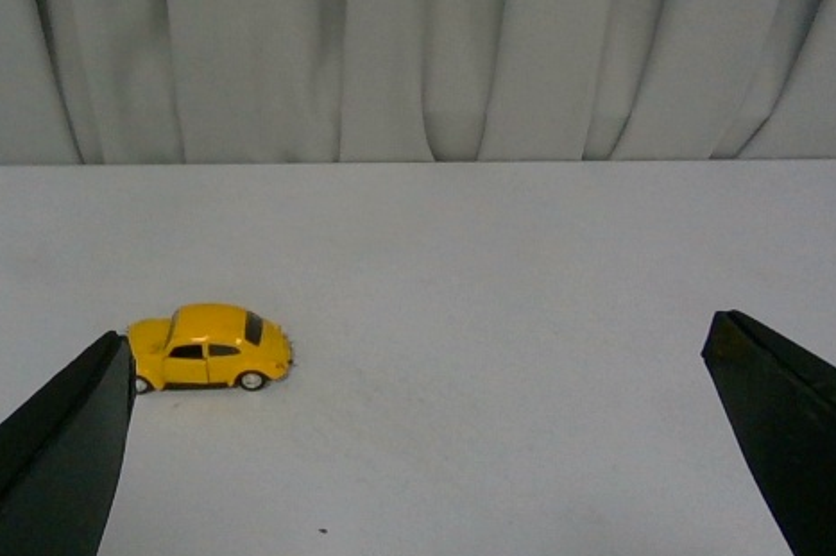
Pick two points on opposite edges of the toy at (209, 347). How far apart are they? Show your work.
Actual size ≈ 4.7 cm
Opposite edges: (208, 304), (210, 386)
Size in the image = √((210 - 208)² + (386 - 304)²) = 82 px
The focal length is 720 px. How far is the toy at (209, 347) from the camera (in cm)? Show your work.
Depth = focal length · actual size / size in the image = 720 · 4.7 / 82 = 41.3 cm
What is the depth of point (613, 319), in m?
0.491
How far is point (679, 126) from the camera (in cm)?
62.8
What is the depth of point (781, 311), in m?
0.499
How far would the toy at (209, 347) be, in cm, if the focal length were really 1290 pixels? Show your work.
Depth = focal length · actual size / size in the image = 1290 · 4.7 / 82 = 73.9 cm
